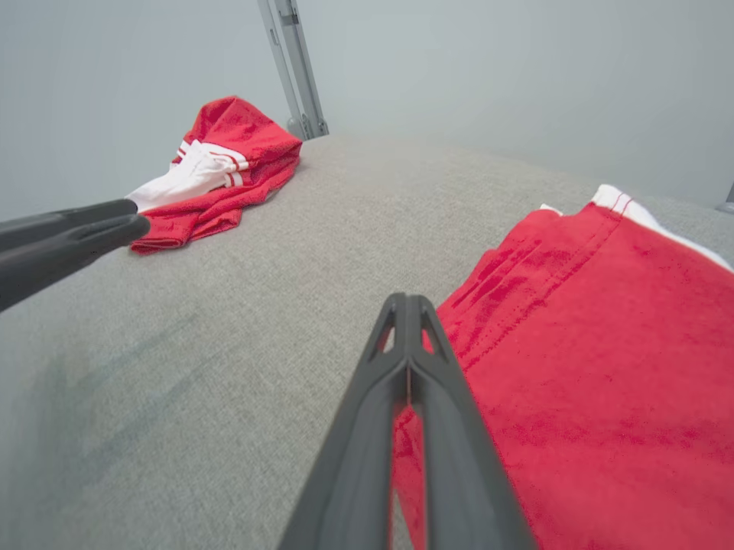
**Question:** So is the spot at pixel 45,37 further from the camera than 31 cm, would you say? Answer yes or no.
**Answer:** Yes

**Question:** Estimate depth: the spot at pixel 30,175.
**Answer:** 0.779 m

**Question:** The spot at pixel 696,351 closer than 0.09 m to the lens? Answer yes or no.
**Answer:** No

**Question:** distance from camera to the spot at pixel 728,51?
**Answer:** 0.389 m

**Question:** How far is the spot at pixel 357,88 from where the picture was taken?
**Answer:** 0.912 m

